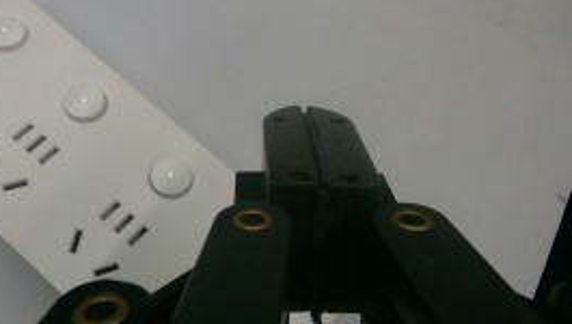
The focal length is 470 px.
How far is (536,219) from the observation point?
22.0 cm

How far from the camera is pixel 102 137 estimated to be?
164 millimetres

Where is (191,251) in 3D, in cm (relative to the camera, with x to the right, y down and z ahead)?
(-3.1, 3.0, 15.4)

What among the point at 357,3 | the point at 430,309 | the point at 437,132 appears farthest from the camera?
the point at 357,3

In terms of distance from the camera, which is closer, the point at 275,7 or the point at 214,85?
the point at 214,85

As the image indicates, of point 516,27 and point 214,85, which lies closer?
point 214,85

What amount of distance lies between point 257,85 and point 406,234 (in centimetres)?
16.7

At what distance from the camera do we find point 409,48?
247 mm

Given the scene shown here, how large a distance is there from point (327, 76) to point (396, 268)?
18.1cm

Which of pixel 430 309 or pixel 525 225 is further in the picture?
pixel 525 225

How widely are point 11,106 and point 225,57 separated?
9.6 cm

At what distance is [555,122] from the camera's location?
0.245 m

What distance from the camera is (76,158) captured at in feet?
0.520

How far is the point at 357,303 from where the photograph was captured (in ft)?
0.231

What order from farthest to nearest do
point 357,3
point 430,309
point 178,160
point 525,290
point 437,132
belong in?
point 357,3 > point 437,132 > point 525,290 > point 178,160 > point 430,309

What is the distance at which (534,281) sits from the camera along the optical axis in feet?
0.678

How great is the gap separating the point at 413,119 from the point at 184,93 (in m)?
0.109

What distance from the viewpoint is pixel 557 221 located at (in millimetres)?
221

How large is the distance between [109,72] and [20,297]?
0.088 meters

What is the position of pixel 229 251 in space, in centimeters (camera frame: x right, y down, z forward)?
(-0.7, 1.1, 5.9)

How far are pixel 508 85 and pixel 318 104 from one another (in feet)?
0.347

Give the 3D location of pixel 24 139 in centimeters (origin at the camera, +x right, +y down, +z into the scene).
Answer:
(-9.0, -0.8, 15.8)

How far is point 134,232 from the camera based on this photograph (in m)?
0.152
